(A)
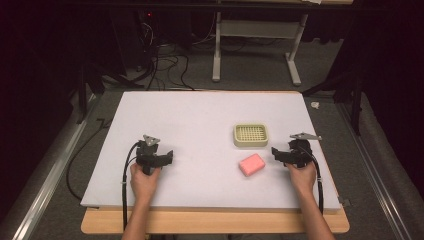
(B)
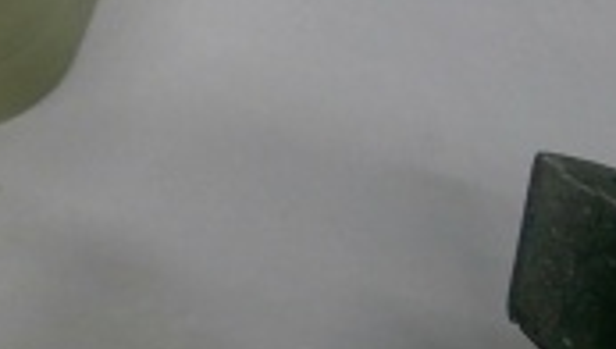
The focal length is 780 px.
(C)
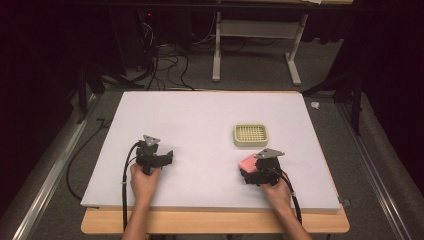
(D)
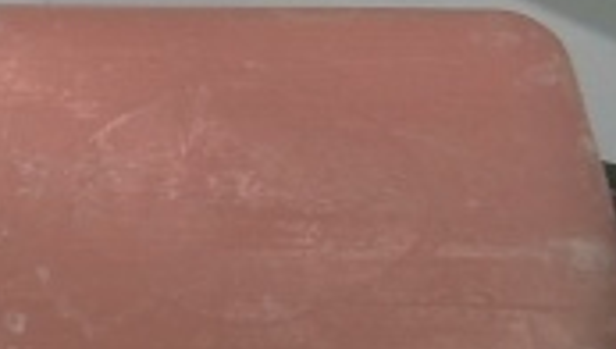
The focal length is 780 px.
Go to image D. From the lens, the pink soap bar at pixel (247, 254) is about 6.9 cm away.
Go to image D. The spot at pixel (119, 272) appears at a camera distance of 6.7 cm.
